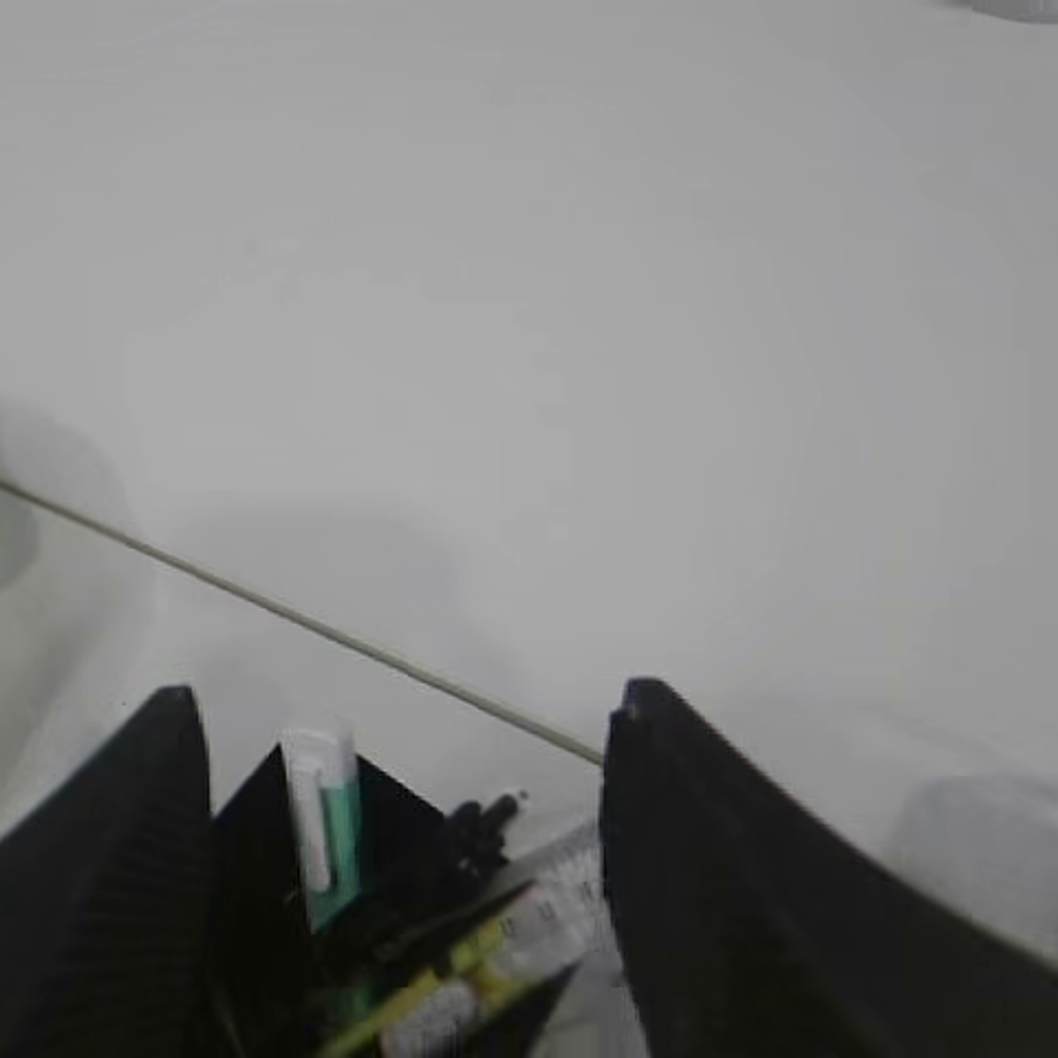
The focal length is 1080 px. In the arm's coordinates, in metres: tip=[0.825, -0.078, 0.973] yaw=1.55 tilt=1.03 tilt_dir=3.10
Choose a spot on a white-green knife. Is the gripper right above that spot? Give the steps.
White-green knife: at (322, 814)
Spot straight below the gripper: (369, 952)
Offset right in the image ≈ -0.010 m
Offset up in the image ≈ 0.024 m
Image right, in the arm's axes = (cos(yaw), sin(yaw)) = (cos(1.55), sin(1.55)) = (0.021, 1.000)
Image up, in the arm's axes = (-sin(yaw), cos(yaw)) = (-1.000, 0.021)
Move = offset right × image right + offset up × image up = -0.010 × (0.021, 1.000) + 0.024 × (-1.000, 0.021) = (-0.024, -0.009) m
Goal = tip + move = (0.825, -0.078) + (-0.024, -0.009) = (0.801, -0.087) m
Distance to move = √((-0.024)² + (-0.009)²) = 0.026 m
Lined up (within 0.02 m)? 0.026 ≥ 0.02, so no
